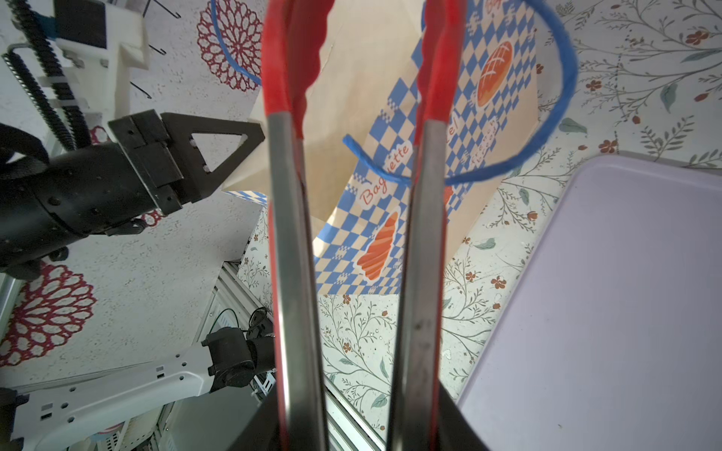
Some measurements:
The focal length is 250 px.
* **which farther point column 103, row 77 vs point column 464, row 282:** point column 464, row 282
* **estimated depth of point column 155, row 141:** 18 centimeters
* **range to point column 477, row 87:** 21 centimeters
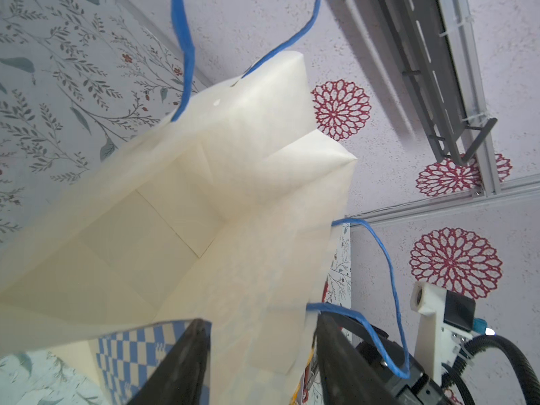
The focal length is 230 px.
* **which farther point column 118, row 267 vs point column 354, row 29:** point column 354, row 29
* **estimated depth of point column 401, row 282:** 74 centimeters
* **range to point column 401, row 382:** 6 centimeters
